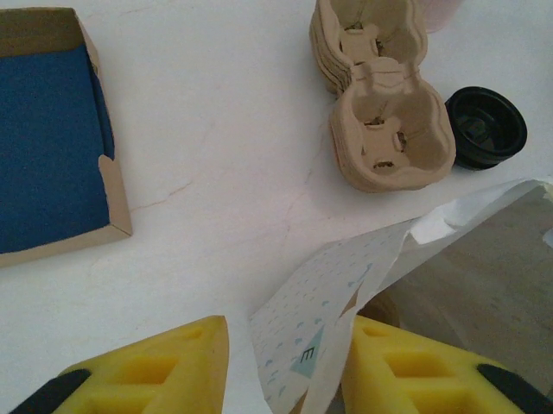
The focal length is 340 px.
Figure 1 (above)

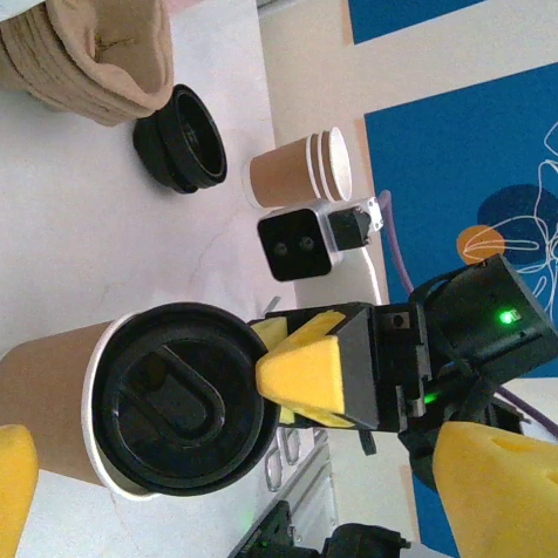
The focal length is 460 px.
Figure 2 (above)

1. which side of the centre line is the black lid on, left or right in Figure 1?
Right.
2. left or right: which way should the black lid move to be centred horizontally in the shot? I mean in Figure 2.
Right.
